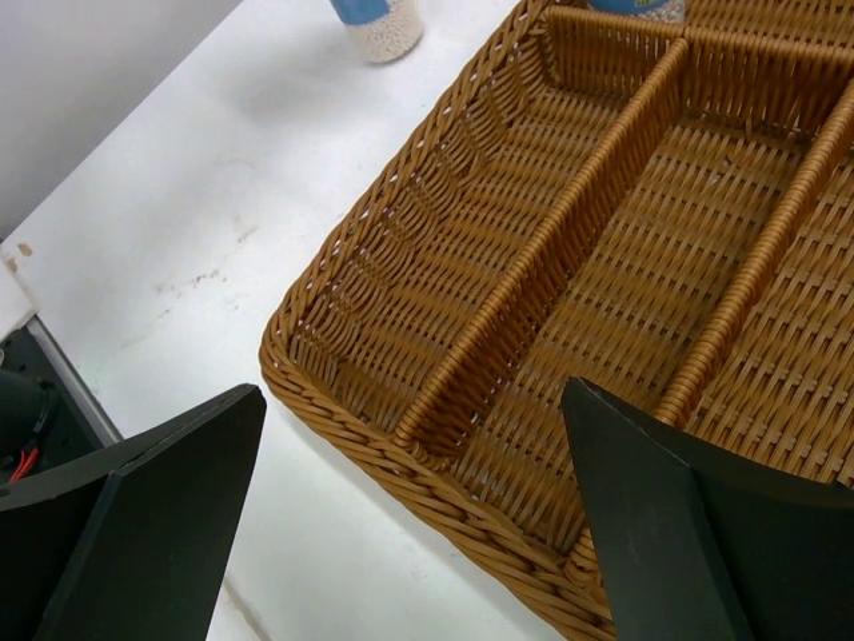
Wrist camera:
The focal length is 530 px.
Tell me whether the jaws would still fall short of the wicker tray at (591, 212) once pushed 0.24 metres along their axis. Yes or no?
No.
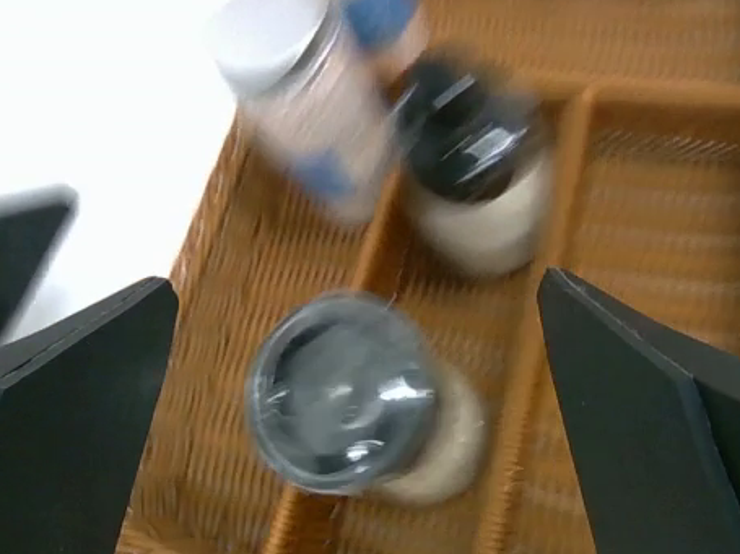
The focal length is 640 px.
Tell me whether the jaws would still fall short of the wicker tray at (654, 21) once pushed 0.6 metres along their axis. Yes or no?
No.
